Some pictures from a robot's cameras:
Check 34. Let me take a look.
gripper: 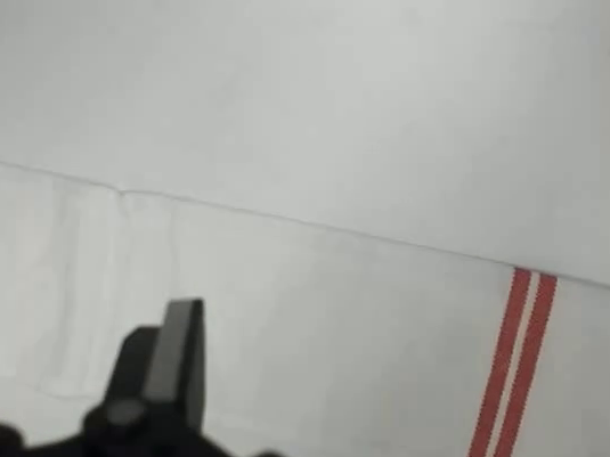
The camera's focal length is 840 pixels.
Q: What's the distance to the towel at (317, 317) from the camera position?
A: ~20.6 inches
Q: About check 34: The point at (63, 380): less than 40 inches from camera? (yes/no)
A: Yes
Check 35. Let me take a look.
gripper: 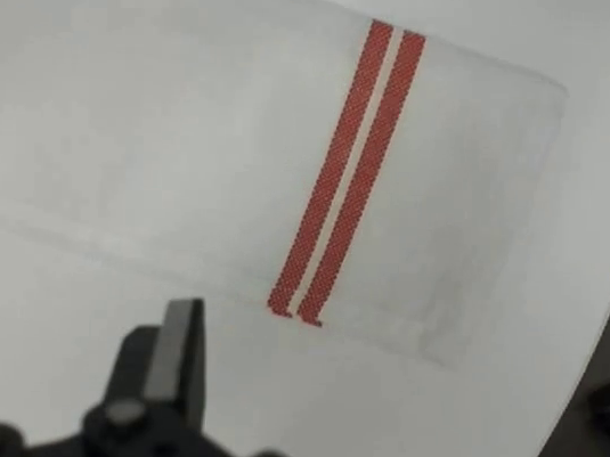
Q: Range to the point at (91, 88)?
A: ~14.9 inches
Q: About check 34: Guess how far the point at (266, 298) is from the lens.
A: ~20.7 inches
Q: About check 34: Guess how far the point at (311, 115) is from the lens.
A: ~20.1 inches
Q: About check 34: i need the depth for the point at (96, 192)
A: ~21.1 inches
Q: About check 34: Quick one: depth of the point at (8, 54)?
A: ~21.4 inches
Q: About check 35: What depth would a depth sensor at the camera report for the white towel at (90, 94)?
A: ~14.9 inches
